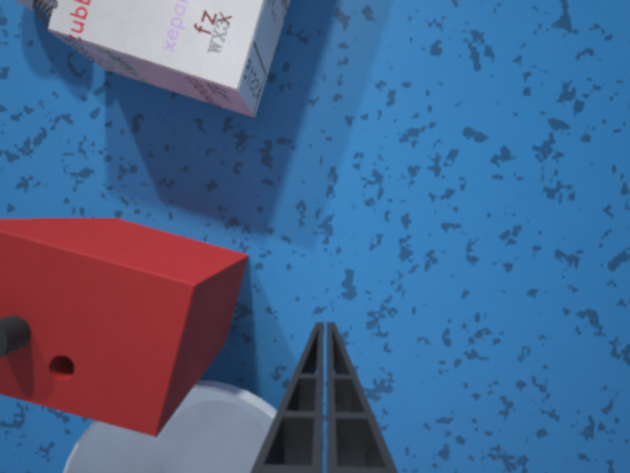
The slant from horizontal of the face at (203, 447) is 0°.
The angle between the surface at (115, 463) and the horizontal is 51°.
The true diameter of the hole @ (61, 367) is 0.8 cm.
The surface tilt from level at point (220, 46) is 0°.
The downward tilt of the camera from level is 87°.
